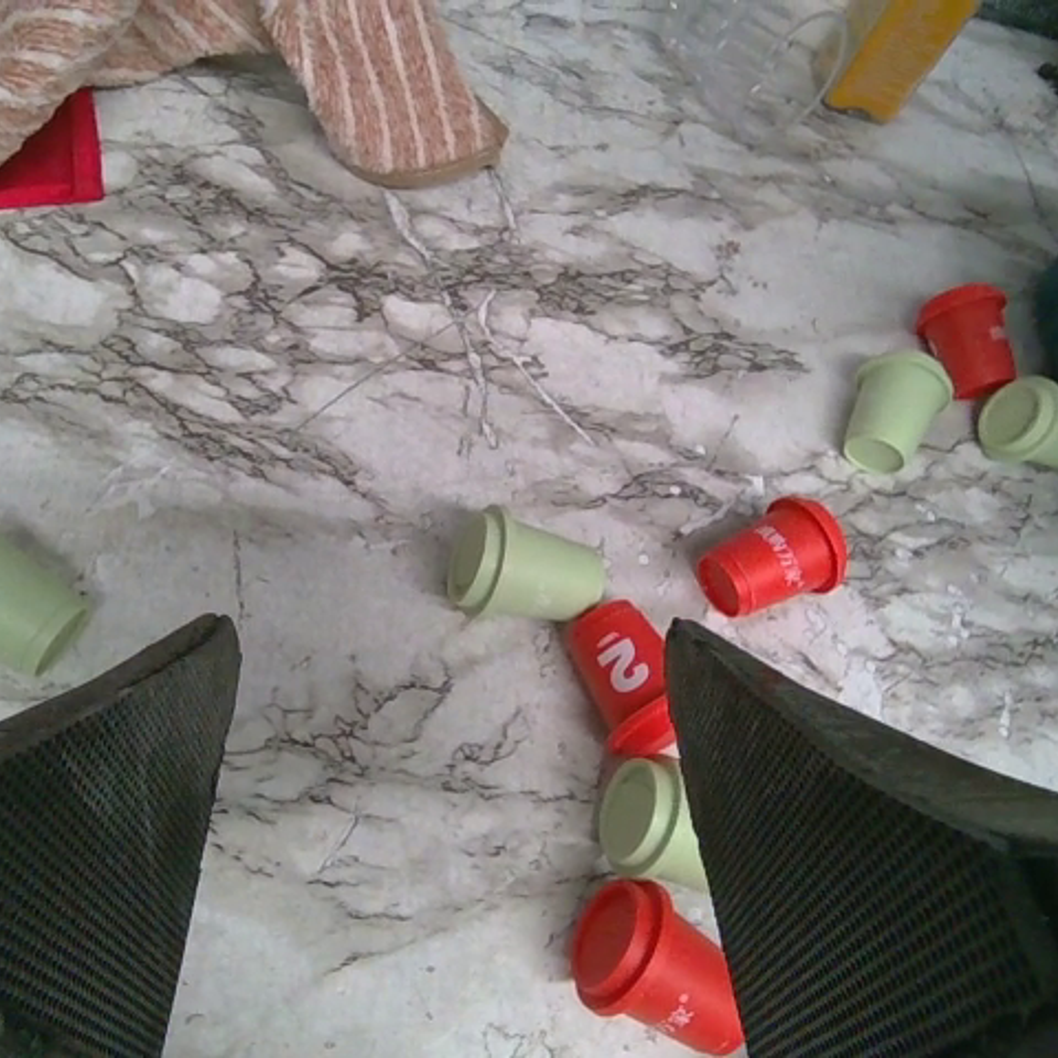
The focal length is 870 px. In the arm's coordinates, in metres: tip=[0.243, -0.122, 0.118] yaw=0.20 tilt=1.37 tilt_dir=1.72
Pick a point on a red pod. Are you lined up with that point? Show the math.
Red pod: pixel (794, 552)
Spot straight below the gripper: (343, 775)
Gap right in the picture ≈ 0.141 m
Gap up in the picture ≈ 0.072 m
Picture right, in the arm's axes = (cos(yaw), sin(yaw)) = (cos(0.20), sin(0.20)) = (0.980, 0.199)
Picture up, in the arm's axes = (-sin(yaw), cos(yaw)) = (-0.199, 0.980)
Move = gap right × picture right + gap up × picture up = 0.141 × (0.980, 0.199) + 0.072 × (-0.199, 0.980) = (0.124, 0.099) m
Target = tip + move = (0.243, -0.122) + (0.124, 0.099) = (0.367, -0.023) m
Distance to move = √(0.124² + 0.099²) = 0.159 m
Lined up (within 0.02 m)? 0.159 ≥ 0.02, so no
